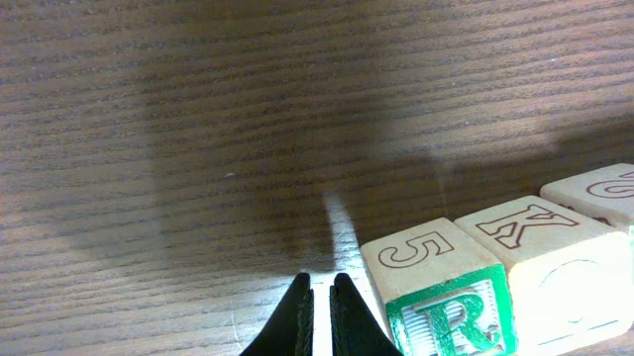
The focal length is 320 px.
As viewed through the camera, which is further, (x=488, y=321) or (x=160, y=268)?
(x=160, y=268)

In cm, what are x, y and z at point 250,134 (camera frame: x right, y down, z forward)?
(-2.0, -1.3, 9.3)

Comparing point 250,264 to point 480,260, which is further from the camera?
point 250,264

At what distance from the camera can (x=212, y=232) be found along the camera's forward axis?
0.324ft

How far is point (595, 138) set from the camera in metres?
0.101

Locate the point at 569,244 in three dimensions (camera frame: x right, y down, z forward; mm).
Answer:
(61, 16, 77)

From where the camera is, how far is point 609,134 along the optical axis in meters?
0.101

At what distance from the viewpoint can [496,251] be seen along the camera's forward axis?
8.3 cm

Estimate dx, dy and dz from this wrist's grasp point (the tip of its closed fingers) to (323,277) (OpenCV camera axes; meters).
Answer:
(0.002, -0.001, 0.010)

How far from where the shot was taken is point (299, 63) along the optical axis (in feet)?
0.293

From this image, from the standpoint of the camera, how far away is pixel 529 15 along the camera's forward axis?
9.1 centimetres

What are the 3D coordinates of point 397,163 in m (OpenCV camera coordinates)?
(0.024, -0.005, 0.098)

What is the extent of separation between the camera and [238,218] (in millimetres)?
98

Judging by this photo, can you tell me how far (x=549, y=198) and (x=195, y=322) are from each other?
0.396 ft

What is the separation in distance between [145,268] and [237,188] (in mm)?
39

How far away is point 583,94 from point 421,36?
55 mm

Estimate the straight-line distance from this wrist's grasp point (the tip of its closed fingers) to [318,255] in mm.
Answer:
12

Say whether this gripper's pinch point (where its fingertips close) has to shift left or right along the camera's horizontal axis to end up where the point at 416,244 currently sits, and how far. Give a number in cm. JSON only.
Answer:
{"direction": "right", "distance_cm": 2.9}

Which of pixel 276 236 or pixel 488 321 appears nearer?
pixel 488 321

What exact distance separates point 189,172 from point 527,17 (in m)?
0.107

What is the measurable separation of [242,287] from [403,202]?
59 millimetres

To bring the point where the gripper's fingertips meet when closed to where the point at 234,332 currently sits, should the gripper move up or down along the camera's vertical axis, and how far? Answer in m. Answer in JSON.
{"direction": "down", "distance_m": 0.018}

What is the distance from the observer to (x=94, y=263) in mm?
98

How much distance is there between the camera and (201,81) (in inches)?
3.48

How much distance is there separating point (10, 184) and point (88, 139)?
0.087 ft
